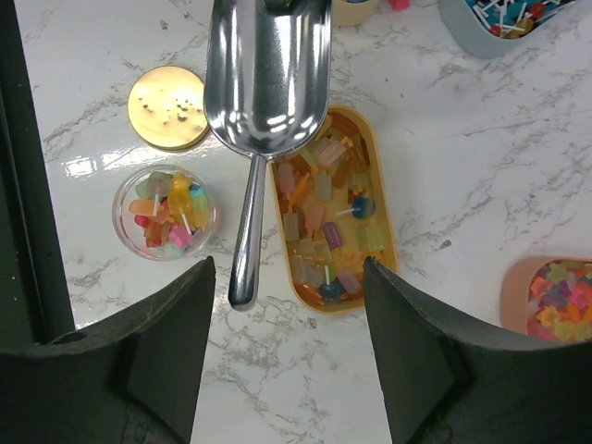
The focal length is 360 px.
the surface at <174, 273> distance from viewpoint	358 millimetres
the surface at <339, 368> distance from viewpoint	368 millimetres
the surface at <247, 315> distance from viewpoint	363 millimetres
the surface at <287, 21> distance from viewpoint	173 millimetres
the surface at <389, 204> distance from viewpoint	378 millimetres
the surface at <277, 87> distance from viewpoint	169 millimetres
